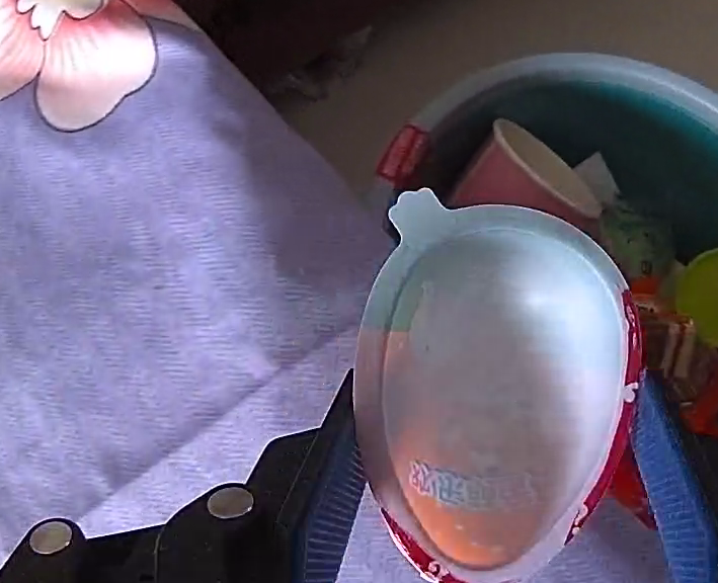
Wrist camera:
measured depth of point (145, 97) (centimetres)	21.9
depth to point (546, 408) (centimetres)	11.5
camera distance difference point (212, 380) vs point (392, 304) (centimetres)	6.9
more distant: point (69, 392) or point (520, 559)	point (69, 392)
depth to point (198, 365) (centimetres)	18.4
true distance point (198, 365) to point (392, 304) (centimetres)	9.2
